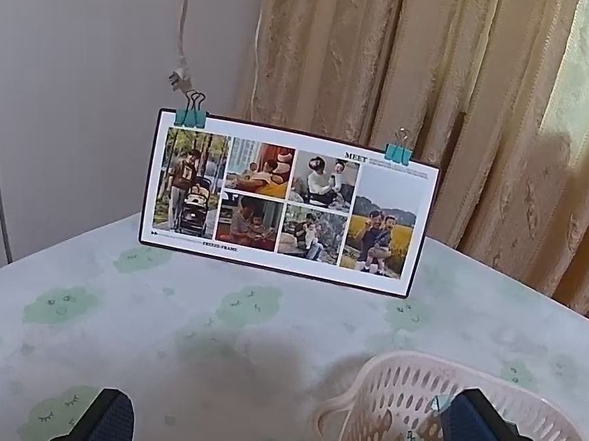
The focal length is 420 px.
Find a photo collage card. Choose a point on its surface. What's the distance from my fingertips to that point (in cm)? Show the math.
Where the fingertips would meet: at (289, 386), depth ≈ 13.1 cm
Photo collage card: at (289, 204), depth ≈ 40.5 cm
Forward = object depth - fingertip depth = 40.5 - 13.1 = 27.4 cm
Right of the fingertips ≈ -0.1 cm
Down from the fingertips ≈ -10.8 cm
Total distance = sqrt(forward^2 + right^2 + down^2) = sqrt(27.4^2 + (-0.1)^2 + (-10.8)^2) = 29.5 cm
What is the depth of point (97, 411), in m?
0.09
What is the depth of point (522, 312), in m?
0.43
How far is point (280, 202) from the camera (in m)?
0.41
